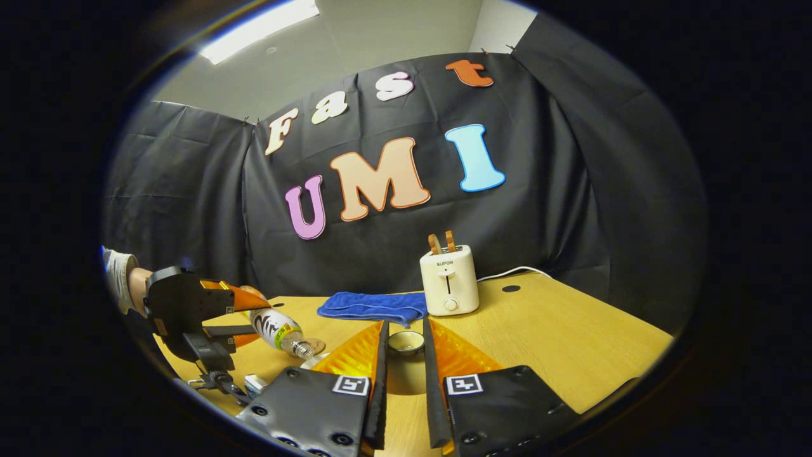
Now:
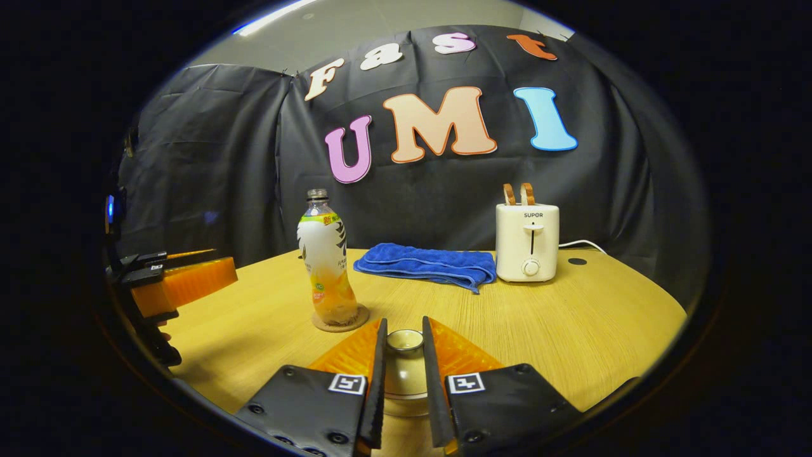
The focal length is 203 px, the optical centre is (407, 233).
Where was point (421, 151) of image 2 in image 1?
[365, 208]
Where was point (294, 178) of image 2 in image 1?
[262, 234]
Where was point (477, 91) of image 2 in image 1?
[411, 142]
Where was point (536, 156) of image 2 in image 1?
[467, 198]
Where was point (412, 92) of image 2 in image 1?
[354, 150]
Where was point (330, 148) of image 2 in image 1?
[290, 206]
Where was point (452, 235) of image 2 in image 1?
[400, 279]
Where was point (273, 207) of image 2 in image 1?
[246, 260]
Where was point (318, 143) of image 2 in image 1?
[280, 200]
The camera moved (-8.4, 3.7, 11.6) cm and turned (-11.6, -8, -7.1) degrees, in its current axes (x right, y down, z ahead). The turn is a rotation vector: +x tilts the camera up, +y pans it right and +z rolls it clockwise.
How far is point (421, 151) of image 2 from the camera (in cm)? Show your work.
Match in image 1: (365, 208)
Lens distortion: too large to triangulate
Estimated depth ~ 67.6 cm
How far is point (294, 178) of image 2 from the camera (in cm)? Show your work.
Match in image 1: (262, 234)
Lens distortion: too large to triangulate
Estimated depth ~ 95.5 cm
